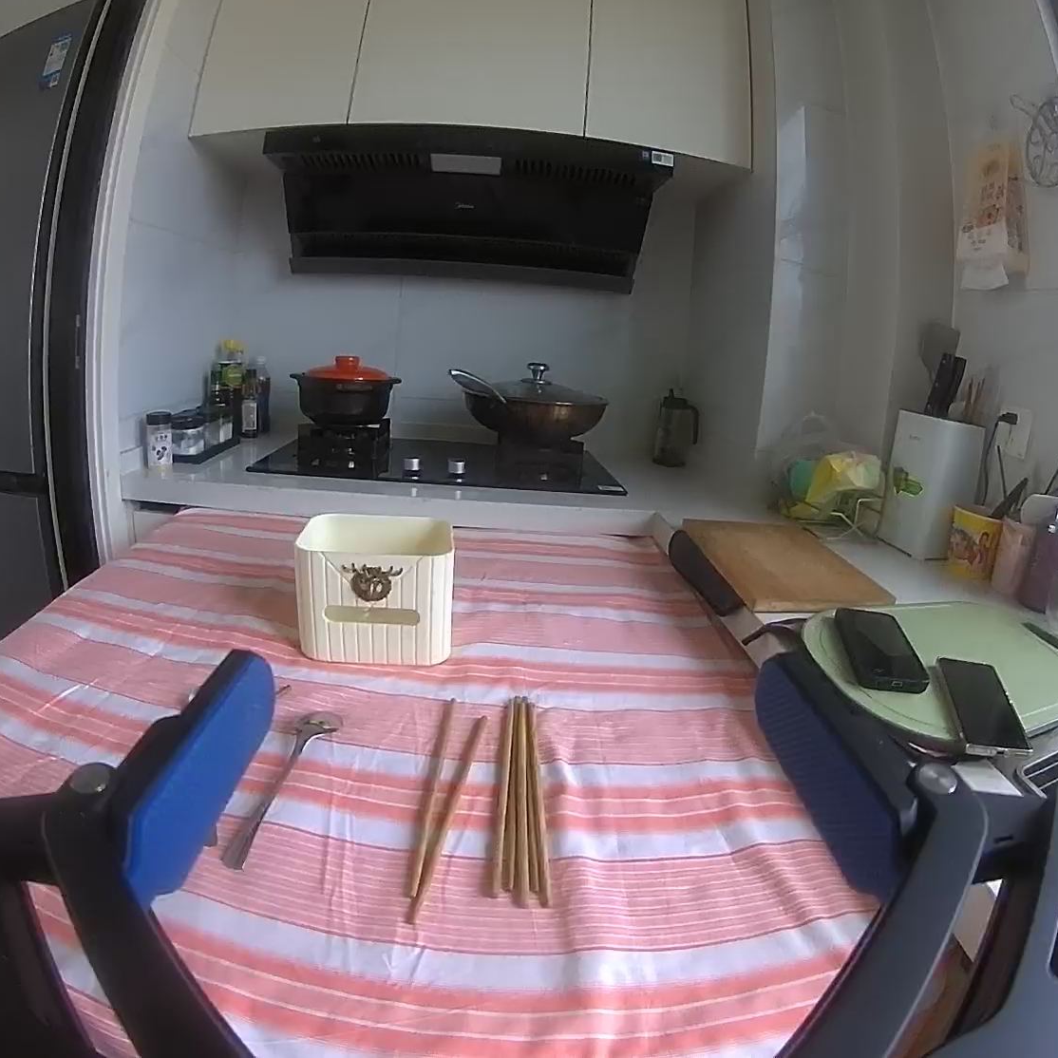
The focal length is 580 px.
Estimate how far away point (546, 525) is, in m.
1.031
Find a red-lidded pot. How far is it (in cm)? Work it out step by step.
Position in the image: (345, 389)
Opposite edges: (299, 393), (392, 388)
Size in pixels = sqrt((392 - 299)^2 + (393 - 388)^2) = 93 px
Physical size ≈ 20.8 cm
Distance = focal length * physical size / size in pixels = 580 * 20.8 / 93 = 129.7 cm
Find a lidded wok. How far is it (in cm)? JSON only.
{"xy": [535, 404], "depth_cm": 116.2}
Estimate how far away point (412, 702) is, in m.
0.520
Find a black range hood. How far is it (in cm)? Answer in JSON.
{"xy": [466, 214], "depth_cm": 129.2}
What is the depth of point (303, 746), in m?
0.435
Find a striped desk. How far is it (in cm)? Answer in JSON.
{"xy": [618, 964], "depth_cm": 25.2}
